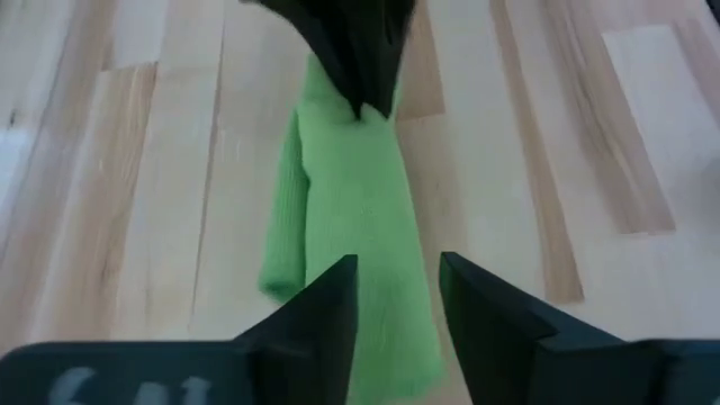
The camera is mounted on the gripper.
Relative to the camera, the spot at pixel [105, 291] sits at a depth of 18.8 cm.
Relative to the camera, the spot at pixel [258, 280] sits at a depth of 17.6 cm.
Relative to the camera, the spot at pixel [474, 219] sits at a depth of 16.9 cm.
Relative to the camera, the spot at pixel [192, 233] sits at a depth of 19.1 cm.
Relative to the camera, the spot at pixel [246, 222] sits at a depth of 18.8 cm.
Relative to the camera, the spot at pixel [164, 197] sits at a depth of 20.2 cm.
